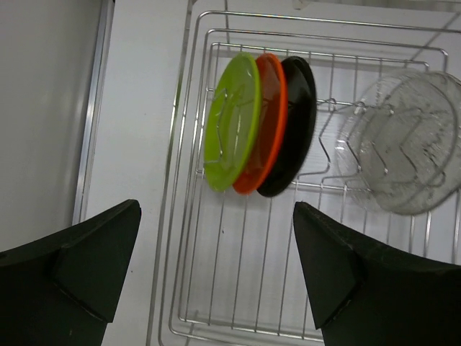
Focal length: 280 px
(1) Is the green plate at x=233, y=125 positioned to the left or right of the gripper in this frame?
a) right
b) left
Solution: a
(2) Which is nearer the gripper: the black plate at x=298, y=73, or the red-orange plate at x=274, y=109?
a) the red-orange plate
b) the black plate
Solution: a
(3) To center the gripper on the dish rack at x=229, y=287, go left or right?
a) right
b) left
Solution: a
(4) How far forward must the end effector still travel before its fingertips come level with the dish rack?
a) 2 cm
b) 4 cm
Solution: b
(5) Please estimate how far the green plate at x=233, y=125 lies ahead of the gripper tips along its pointing axis.
a) 29 cm
b) 14 cm
c) 20 cm
d) 41 cm
Solution: b
